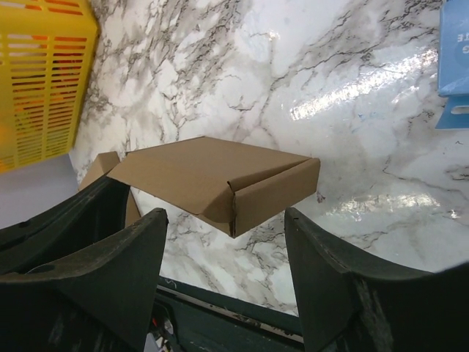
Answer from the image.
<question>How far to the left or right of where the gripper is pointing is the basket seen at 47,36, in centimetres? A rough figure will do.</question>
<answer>23 cm to the left</answer>
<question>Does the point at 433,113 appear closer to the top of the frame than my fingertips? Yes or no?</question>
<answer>yes</answer>
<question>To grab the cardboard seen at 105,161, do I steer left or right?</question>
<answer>left</answer>
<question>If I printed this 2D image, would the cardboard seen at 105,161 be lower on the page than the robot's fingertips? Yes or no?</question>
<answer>no</answer>
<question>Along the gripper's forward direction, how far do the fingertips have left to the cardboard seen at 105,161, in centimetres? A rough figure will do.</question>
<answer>24 cm</answer>
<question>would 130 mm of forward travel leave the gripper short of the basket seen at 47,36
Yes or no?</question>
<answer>yes</answer>
